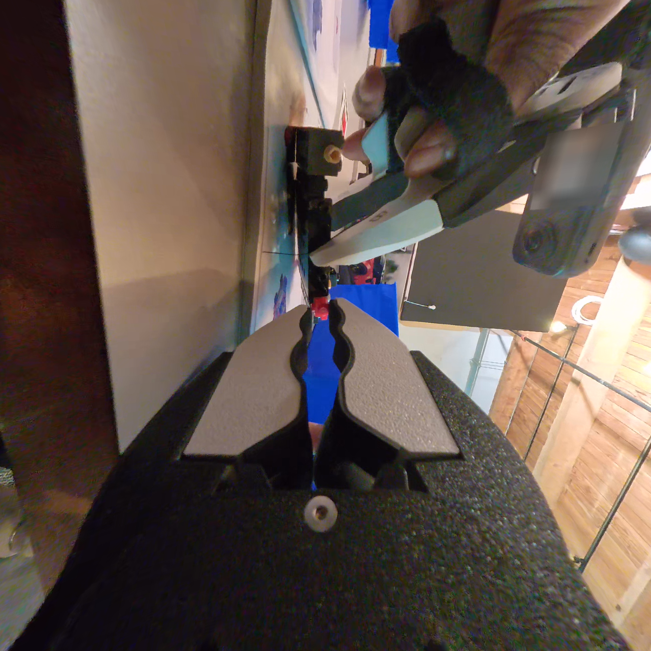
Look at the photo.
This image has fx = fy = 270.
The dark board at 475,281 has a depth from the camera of 687 millimeters.
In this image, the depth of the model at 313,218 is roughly 121 millimeters.
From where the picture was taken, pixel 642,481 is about 2465 millimeters away.
